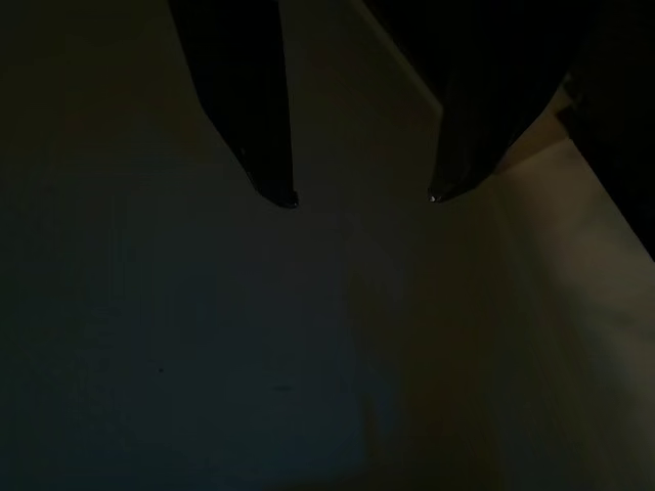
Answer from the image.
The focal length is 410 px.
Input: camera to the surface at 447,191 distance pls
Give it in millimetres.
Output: Looks like 99 millimetres.
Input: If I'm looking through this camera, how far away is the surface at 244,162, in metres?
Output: I'd say 0.085 metres.
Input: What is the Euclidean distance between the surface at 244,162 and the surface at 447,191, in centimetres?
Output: My estimate is 4.9 centimetres.
